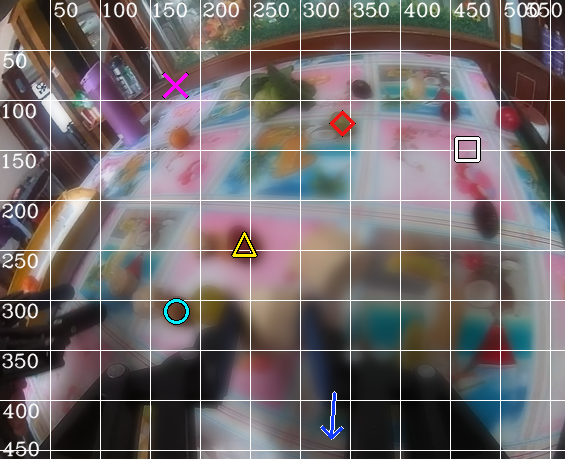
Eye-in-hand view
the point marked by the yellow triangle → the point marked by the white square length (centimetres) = 22.0
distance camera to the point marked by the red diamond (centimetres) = 22.3
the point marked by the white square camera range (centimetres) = 17.8
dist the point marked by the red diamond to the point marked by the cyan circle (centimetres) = 21.7
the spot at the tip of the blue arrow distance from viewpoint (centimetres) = 8.9
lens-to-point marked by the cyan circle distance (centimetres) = 14.1
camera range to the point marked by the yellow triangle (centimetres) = 16.3
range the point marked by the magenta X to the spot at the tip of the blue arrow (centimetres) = 163.1
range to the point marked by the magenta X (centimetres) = 121.0
